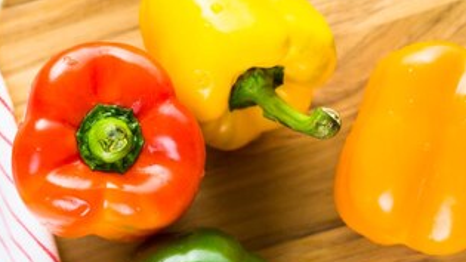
the red bell pepper @ (x=107, y=145) grip opening:
3.4 inches
the red bell pepper @ (x=107, y=145) depth value:
30.6 inches
the yellow bell pepper @ (x=237, y=40) ↔ the red bell pepper @ (x=107, y=145) distance:
3.0 inches
